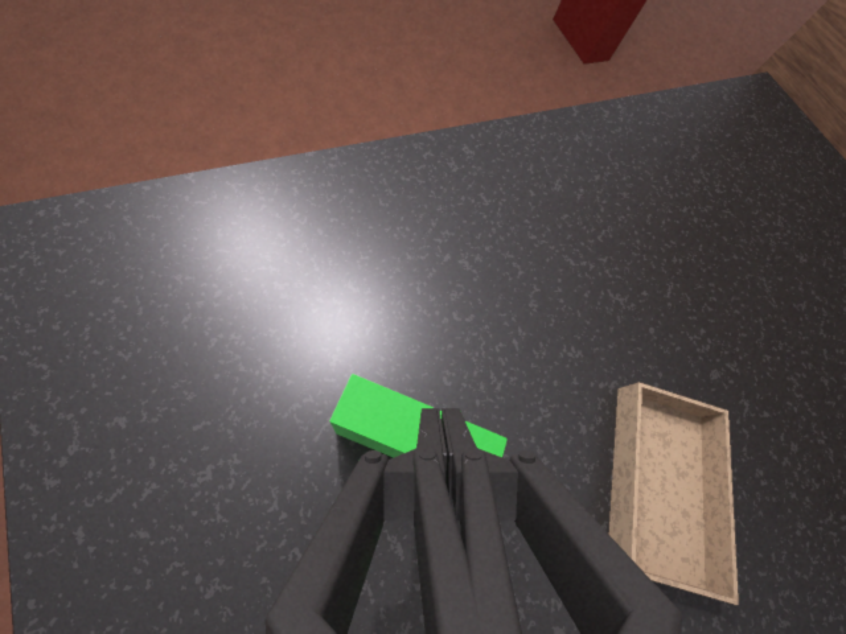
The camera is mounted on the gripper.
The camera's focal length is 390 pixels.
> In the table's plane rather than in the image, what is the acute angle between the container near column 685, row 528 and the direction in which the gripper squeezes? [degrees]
75
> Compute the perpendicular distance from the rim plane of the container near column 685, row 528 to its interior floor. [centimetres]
2.1
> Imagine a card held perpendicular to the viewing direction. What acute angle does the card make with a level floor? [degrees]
23
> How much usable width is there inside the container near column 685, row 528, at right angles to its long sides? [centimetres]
6.4
